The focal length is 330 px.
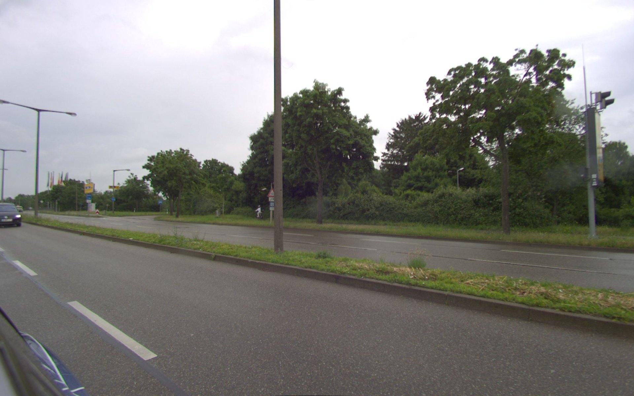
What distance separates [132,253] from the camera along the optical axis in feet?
33.2

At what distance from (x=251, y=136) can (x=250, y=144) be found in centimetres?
146

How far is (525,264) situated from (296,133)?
2103 centimetres

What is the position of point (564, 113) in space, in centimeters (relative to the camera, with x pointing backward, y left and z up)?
(-1458, -1118, 359)

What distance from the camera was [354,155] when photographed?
2340 centimetres

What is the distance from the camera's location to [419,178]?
124ft

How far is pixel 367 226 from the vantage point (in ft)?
74.8

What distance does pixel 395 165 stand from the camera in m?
52.2

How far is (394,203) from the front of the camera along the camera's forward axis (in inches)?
1088

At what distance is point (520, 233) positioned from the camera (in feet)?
55.8

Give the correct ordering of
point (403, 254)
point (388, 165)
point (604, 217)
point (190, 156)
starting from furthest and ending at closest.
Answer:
point (388, 165) → point (190, 156) → point (604, 217) → point (403, 254)

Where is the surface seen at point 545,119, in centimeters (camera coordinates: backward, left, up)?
(-1388, -984, 317)

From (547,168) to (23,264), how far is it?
2669 centimetres

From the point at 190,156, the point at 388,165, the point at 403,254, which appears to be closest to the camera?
the point at 403,254

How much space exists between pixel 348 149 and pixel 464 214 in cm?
922

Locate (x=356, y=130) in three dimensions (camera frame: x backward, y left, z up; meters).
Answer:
(-23.68, -3.22, 4.64)

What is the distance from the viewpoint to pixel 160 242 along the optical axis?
11.1m

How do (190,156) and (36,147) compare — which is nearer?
(36,147)

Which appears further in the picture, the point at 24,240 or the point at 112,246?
the point at 24,240

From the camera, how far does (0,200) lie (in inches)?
2088

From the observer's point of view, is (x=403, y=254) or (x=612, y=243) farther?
(x=612, y=243)

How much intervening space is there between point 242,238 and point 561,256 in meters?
12.5

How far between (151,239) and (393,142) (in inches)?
1879
